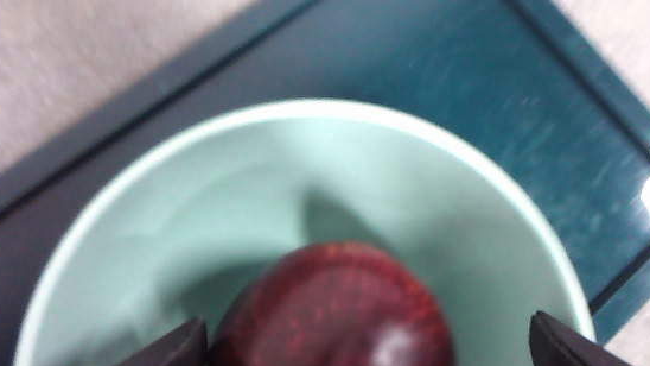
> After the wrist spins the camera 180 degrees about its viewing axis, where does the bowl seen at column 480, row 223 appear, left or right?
left
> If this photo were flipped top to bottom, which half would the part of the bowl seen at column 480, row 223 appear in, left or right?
right
